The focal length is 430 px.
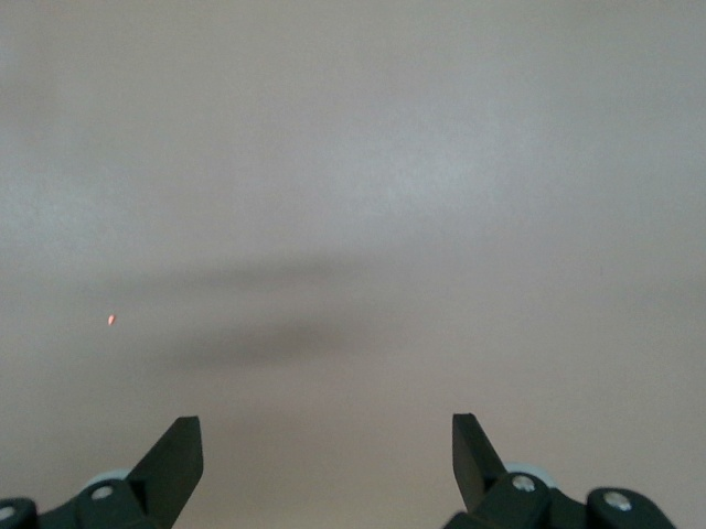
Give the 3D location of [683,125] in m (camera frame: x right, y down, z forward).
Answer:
(0.415, -0.179, 0.535)

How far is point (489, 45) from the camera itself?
1.714ft

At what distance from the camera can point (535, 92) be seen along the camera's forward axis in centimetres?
53.0

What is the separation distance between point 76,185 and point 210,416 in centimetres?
35.2

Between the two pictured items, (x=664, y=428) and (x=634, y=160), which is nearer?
(x=634, y=160)

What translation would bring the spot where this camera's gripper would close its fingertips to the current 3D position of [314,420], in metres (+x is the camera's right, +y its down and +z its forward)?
(-0.046, 0.153, 0.424)

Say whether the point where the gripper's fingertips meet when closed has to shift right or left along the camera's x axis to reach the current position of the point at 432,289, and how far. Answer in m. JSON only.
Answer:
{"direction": "right", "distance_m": 0.113}

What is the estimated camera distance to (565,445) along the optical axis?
59.4 cm

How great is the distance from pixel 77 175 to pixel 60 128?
0.062 metres

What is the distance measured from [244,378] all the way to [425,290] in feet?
0.893

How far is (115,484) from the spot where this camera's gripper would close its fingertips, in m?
0.076

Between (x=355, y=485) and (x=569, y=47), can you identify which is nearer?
(x=569, y=47)

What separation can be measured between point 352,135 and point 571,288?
351 millimetres

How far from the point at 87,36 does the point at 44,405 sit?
1.605ft

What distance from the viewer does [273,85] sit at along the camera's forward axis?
52.9 cm

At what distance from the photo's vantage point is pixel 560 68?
526 millimetres

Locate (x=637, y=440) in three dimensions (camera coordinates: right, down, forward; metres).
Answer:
(0.395, 0.244, 0.593)

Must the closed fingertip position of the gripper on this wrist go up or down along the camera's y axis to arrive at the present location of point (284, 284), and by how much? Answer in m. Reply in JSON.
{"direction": "up", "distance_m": 0.035}

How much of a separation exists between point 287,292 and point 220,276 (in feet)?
0.298

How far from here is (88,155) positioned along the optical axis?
540 mm

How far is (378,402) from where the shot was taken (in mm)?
585

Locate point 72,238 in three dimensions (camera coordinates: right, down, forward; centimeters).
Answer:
(-37.1, -3.6, 55.4)

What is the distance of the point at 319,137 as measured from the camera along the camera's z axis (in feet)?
1.763

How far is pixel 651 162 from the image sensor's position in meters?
0.542
